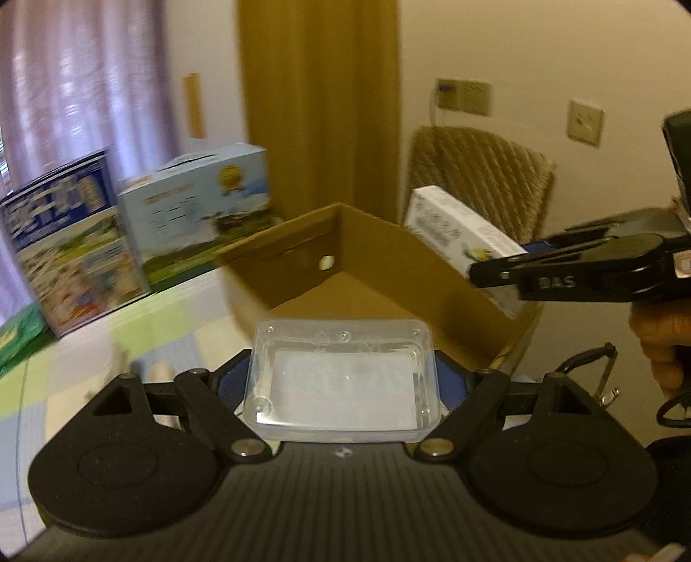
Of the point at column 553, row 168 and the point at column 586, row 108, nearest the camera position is the point at column 586, row 108.
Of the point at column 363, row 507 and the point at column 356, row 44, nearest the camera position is the point at column 363, row 507.
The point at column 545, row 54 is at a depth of 49.7 centimeters.
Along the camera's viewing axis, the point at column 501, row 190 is 69.3 centimeters out.
